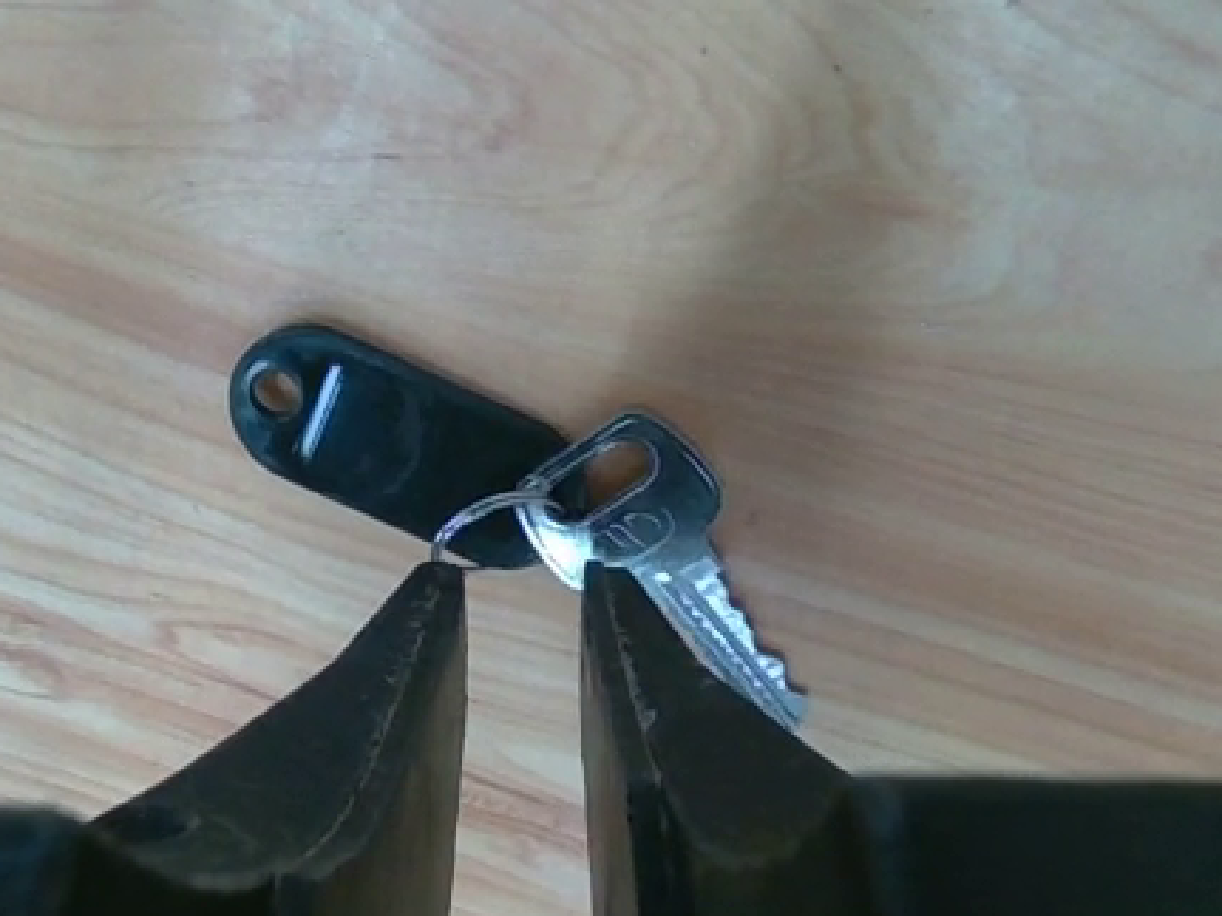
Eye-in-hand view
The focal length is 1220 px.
Sweeping across the picture rightward, which of the silver key at column 670, row 548 or the black tag at column 372, row 426 gets touched last?
the silver key
If the photo is flipped horizontally, on which side of the silver key at column 670, row 548 would the black tag at column 372, row 426 appear: left or right?
right
